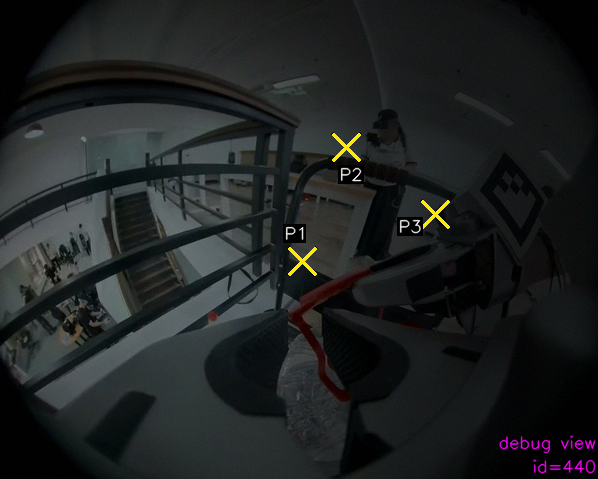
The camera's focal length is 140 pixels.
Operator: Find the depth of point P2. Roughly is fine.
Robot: Roughly 3.5 m
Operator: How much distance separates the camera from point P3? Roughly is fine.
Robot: Roughly 2.7 m
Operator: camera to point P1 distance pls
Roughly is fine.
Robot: Roughly 1.4 m
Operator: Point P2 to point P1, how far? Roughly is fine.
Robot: Roughly 3.7 m
